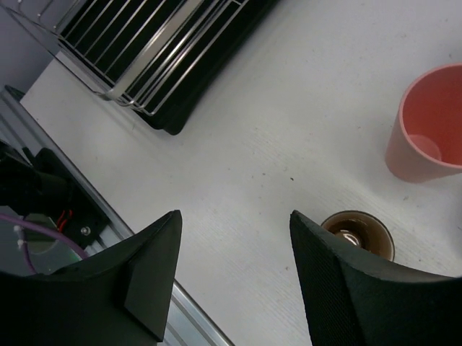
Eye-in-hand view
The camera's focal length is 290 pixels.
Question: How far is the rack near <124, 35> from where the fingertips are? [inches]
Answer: About 15.9 inches

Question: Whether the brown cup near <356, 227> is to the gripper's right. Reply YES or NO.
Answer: YES

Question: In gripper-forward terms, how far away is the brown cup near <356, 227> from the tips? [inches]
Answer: About 2.8 inches

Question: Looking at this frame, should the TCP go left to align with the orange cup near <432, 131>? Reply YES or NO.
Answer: NO

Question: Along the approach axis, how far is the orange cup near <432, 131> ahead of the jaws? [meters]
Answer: About 0.153 meters

